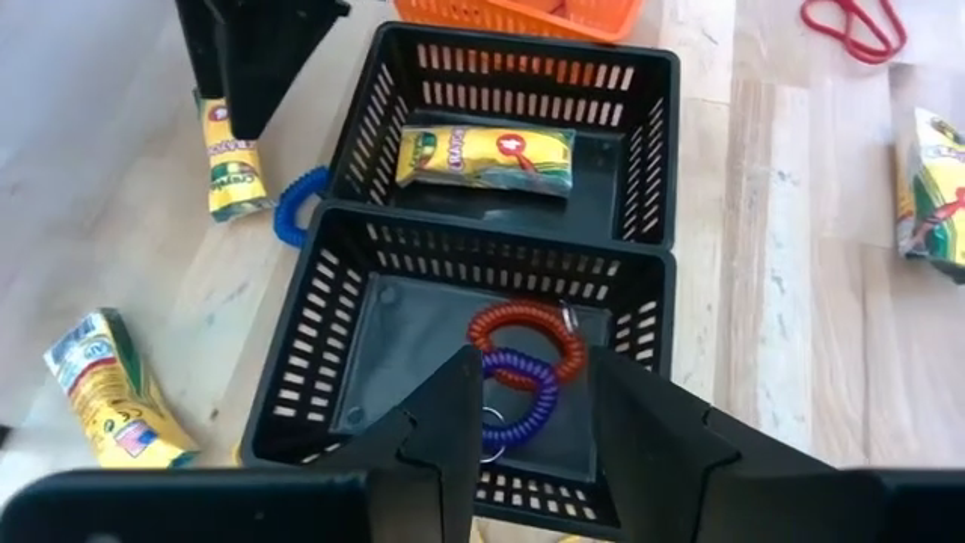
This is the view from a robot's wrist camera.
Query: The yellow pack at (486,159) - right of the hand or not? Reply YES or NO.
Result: NO
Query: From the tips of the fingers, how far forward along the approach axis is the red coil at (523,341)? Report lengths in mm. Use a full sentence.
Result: Measured along the approach axis, the fingertips are short of the red coil at (523,341) by 120 mm.
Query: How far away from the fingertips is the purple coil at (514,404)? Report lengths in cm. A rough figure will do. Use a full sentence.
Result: The purple coil at (514,404) lies roughly 13 cm from the fingertips.
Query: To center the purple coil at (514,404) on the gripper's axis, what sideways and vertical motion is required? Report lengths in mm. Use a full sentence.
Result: To center the purple coil at (514,404) on the tool axis, the gripper moves 3 mm right and 81 mm down.
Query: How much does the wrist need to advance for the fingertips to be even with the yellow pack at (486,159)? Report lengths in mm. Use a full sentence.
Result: The axial distance from the jaws to the yellow pack at (486,159) is 165 mm.
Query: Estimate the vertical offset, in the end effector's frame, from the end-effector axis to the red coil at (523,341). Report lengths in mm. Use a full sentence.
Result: In the gripper's frame, the vertical correction needed to align with the red coil at (523,341) is 57 mm down.
